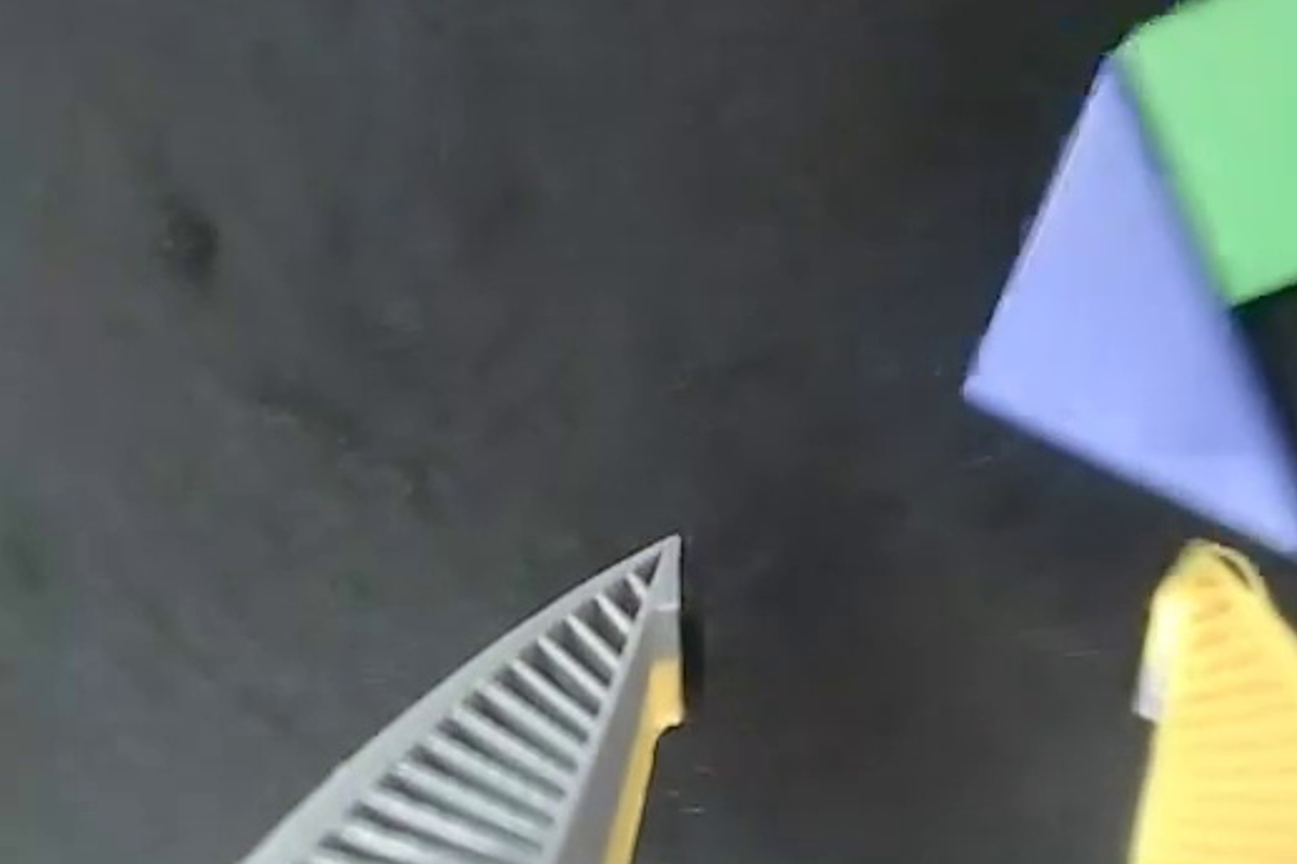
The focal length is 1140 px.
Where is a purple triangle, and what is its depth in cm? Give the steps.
Pixel: (1115, 354)
Opposite edges: (992, 411), (1224, 303)
Span in pixels = sqrt((1224 - 992)**2 + (411 - 303)**2) = 256 px
Actual span ~ 3.3 cm
Distance = focal length * actual span / span in pixels = 1140 * 3.3 / 256 = 14.7 cm
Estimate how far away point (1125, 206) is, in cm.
14.3
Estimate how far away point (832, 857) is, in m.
0.187
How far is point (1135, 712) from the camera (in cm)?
16.3
